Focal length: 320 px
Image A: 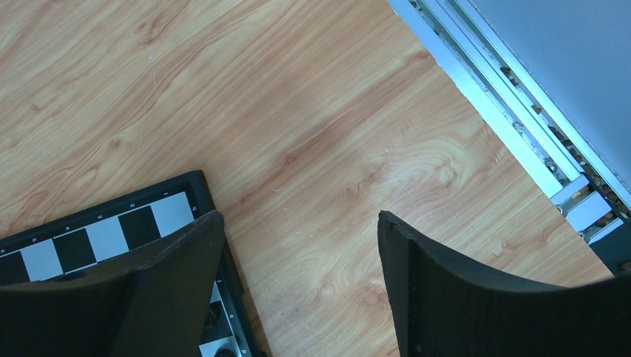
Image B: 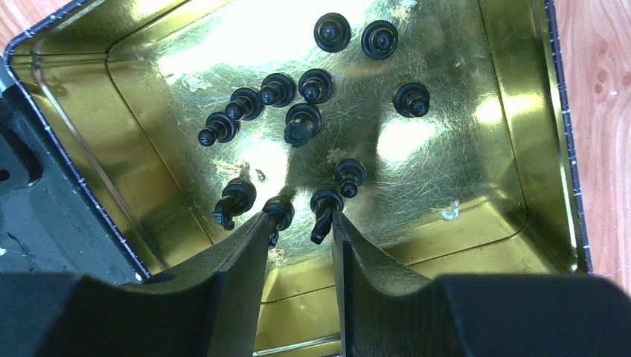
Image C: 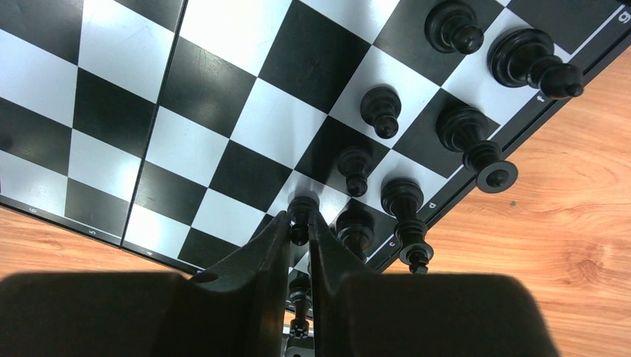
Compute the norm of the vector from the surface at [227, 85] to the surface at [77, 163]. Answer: 4 in
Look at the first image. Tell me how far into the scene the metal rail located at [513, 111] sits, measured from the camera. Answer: 11 in
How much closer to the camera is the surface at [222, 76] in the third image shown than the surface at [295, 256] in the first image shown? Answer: 6 in
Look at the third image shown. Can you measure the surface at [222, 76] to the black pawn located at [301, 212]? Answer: 3 in
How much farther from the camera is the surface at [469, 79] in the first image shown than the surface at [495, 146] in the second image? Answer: 5 in
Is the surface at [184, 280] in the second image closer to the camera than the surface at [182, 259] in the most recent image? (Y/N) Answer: Y
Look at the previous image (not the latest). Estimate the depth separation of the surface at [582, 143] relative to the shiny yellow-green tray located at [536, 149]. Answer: 1 in
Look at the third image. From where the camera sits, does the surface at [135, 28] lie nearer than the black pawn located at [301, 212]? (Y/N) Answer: Y
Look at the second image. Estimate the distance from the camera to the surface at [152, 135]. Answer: 7 in
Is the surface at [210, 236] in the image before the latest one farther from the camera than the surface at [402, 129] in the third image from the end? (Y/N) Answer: N
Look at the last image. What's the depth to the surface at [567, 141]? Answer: 6 in
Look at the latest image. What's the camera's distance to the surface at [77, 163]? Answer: 6 in
